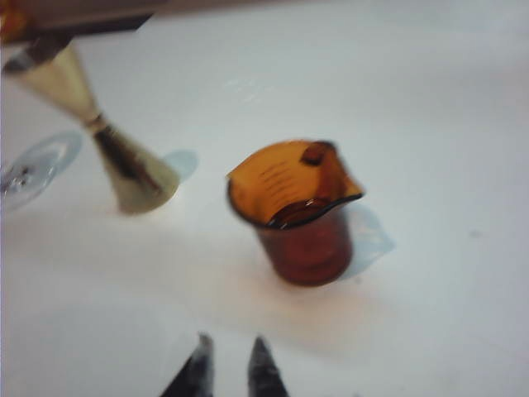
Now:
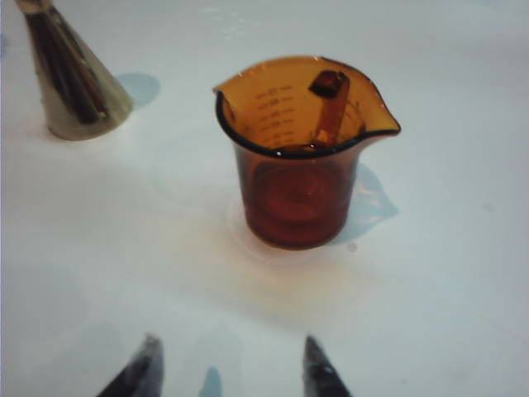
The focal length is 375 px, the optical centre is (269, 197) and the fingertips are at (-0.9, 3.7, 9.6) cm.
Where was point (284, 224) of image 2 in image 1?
[298, 269]
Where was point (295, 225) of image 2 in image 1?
[306, 268]
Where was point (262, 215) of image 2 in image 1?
[281, 263]
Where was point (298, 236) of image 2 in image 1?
[313, 276]
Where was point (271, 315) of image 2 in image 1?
[295, 341]
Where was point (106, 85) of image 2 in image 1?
[156, 169]
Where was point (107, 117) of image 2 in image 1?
[161, 191]
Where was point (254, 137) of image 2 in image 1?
[266, 203]
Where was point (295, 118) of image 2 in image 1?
[296, 183]
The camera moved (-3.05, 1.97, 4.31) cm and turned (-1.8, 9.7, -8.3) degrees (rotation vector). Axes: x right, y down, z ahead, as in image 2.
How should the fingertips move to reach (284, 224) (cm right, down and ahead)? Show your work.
In image 1: (298, 269)
Lens distortion: small
Without the rotation = (298, 269) rotated by (1.8, -9.7, 8.3) degrees = (225, 256)
Disparity in x = 225 - 284 = -59 px
Pixels from centre = 225 - 269 = -44 px
Depth = (focal length · move right - pixels from centre · move ahead) / disparity = (375 · (-3.05) - (-44) · 4.31) / (-59) = (-1143.75 - (-189.64)) / (-59) = -954.11 / (-59) = 16.2 cm
Right of the camera = (x - centre x) · depth / focal length = (284 - 269) · 16.2 / 375 = 0.6 cm
Down from the camera = (y - centre y) · depth / focal length = (224 - 197) · 16.2 / 375 = 1.2 cm
From the fingertips = (right, down, depth) - fingertips = (0.6, 1.2, 16.2) - (-0.9, 3.7, 9.6) = (1.5, -2.5, 6.6) cm
Between the fingers? no
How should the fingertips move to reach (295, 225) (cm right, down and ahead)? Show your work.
In image 1: (306, 268)
Lens distortion: small
Without the rotation = (306, 268) rotated by (1.8, -9.7, 8.3) degrees = (233, 256)
Disparity in x = 233 - 295 = -62 px
Pixels from centre = 233 - 269 = -36 px
Depth = (focal length · move right - pixels from centre · move ahead) / disparity = (375 · (-3.05) - (-36) · 4.31) / (-62) = (-1143.75 - (-155.16)) / (-62) = -988.59 / (-62) = 15.9 cm
Right of the camera = (x - centre x) · depth / focal length = (295 - 269) · 15.9 / 375 = 1.1 cm
Down from the camera = (y - centre y) · depth / focal length = (225 - 197) · 15.9 / 375 = 1.2 cm
From the fingertips = (right, down, depth) - fingertips = (1.1, 1.2, 15.9) - (-0.9, 3.7, 9.6) = (2.0, -2.5, 6.3) cm
Between the fingers? no
